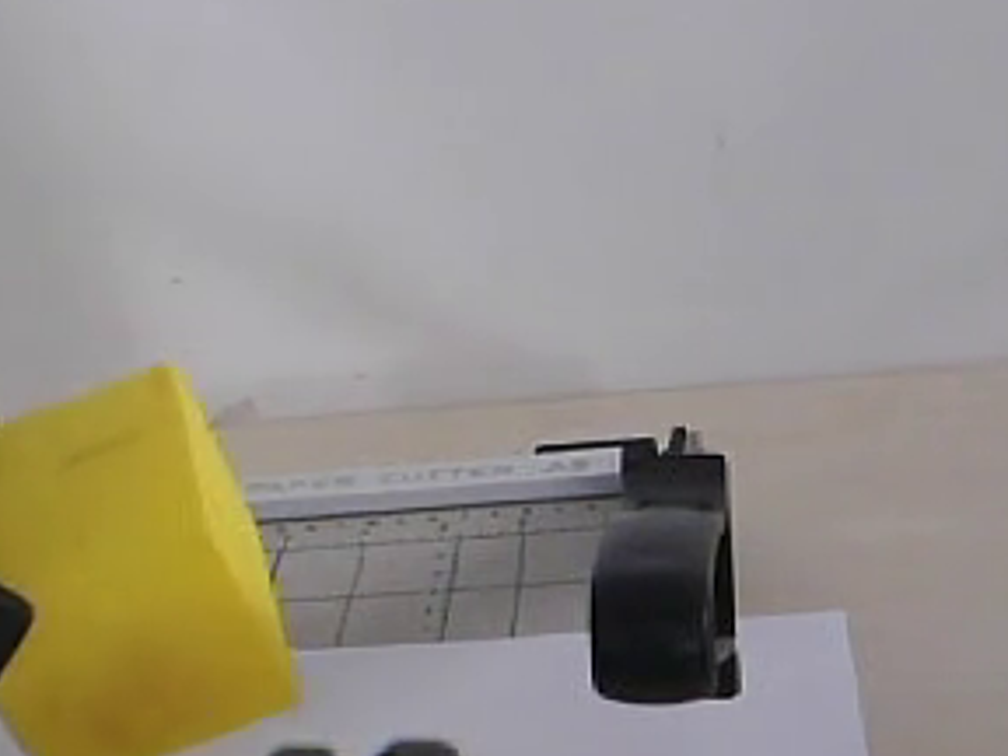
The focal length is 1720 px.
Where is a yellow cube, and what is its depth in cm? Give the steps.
Location: (99, 498)
Edges: (49, 406), (174, 752)
Apparent size = √((174 − 49)² + (752 − 406)²) = 368 px
True size ≈ 7.9 cm
Distance = focal length × true size ÷ apparent size = 1720 × 7.9 ÷ 368 = 36.9 cm
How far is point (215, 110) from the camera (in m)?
0.671
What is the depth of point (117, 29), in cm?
66.4
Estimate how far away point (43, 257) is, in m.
0.715
